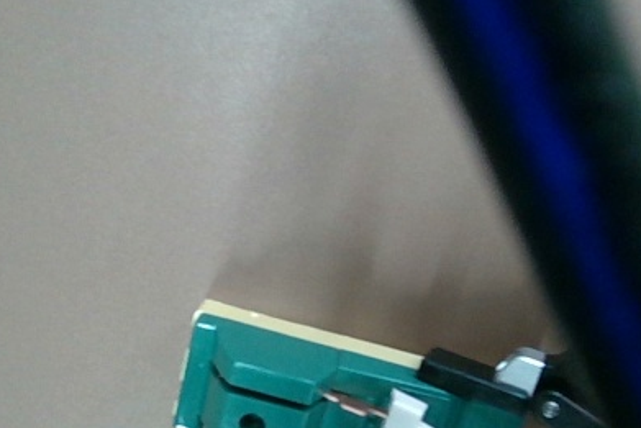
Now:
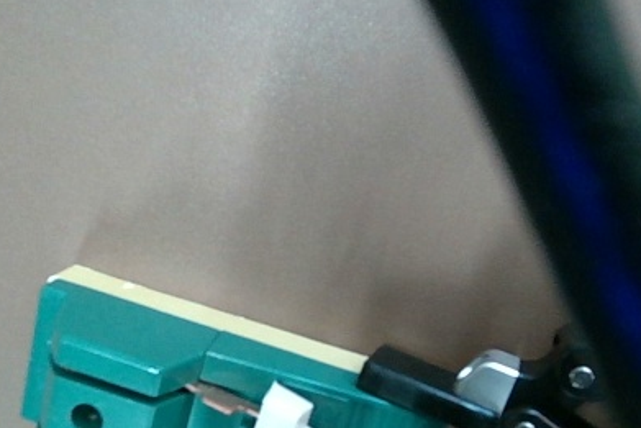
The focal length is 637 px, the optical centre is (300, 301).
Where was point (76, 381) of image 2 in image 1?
[244, 396]
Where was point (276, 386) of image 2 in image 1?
[395, 391]
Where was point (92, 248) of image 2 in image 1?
[221, 286]
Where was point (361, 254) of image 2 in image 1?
[444, 282]
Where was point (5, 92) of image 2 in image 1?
[149, 161]
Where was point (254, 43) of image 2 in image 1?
[360, 119]
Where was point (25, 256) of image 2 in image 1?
[162, 294]
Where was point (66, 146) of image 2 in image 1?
[200, 204]
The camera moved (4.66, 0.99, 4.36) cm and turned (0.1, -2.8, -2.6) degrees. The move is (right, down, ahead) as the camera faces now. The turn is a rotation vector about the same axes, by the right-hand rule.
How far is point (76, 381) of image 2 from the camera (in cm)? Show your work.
In image 1: (244, 396)
Lens distortion: small
With the camera's turn undone = (244, 396) rotated by (-0.1, 2.8, 2.6) degrees = (271, 395)
Parallax in x = 271 - 76 = 195 px
Pixels from centre = 271 - 300 = -29 px
Depth = (focal length · move right - pixels from centre · move ahead) / parallax = (637 · 4.66 - (-29) · 4.36) / 195 = (2968.42 - (-126.44)) / 195 = 3094.86 / 195 = 15.9 cm
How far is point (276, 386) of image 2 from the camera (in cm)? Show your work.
In image 1: (395, 391)
Lens distortion: small
With the camera's turn undone = (395, 391) rotated by (-0.1, 2.8, 2.6) degrees = (423, 398)
Parallax in x = 423 - 276 = 147 px
Pixels from centre = 423 - 300 = 123 px
Depth = (focal length · move right - pixels from centre · move ahead) / parallax = (637 · 4.66 - 123 · 4.36) / 147 = (2968.42 - 536.28) / 147 = 2432.14 / 147 = 16.5 cm
